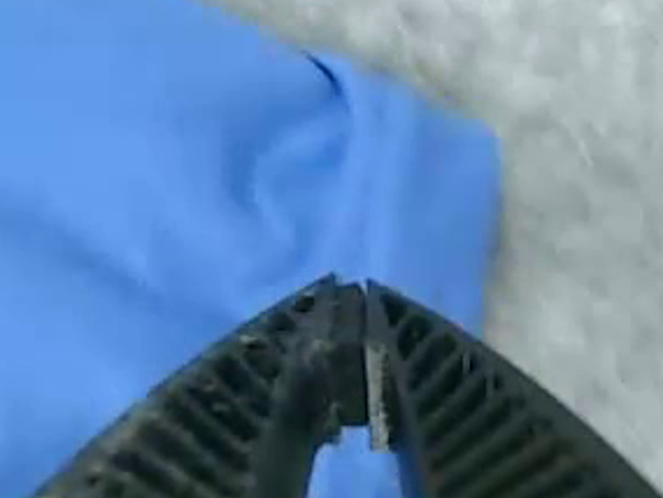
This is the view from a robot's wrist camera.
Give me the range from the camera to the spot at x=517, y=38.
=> Roughly 20.3 centimetres from the viewpoint.
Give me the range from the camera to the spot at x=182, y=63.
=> Roughly 19.5 centimetres from the viewpoint.
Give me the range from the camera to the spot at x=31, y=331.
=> Roughly 19.8 centimetres from the viewpoint.
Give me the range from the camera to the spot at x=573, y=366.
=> Roughly 21.3 centimetres from the viewpoint.
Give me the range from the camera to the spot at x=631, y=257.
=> Roughly 21.2 centimetres from the viewpoint.
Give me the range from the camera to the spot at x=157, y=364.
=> Roughly 20.1 centimetres from the viewpoint.
